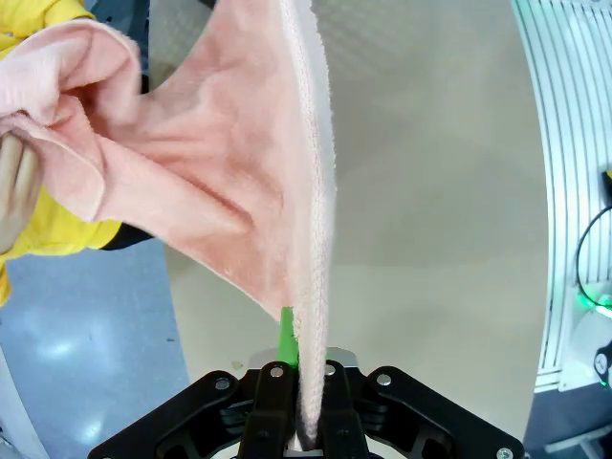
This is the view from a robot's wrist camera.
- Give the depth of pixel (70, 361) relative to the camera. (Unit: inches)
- Roughly 71.3 inches
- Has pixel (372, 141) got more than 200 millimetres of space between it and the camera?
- Yes
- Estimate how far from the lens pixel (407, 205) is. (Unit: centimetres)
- Roughly 45.4 centimetres
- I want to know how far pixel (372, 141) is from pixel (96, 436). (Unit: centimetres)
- Roughly 263.7 centimetres
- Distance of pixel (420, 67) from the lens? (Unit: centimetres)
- Roughly 42.4 centimetres
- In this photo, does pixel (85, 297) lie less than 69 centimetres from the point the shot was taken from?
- No
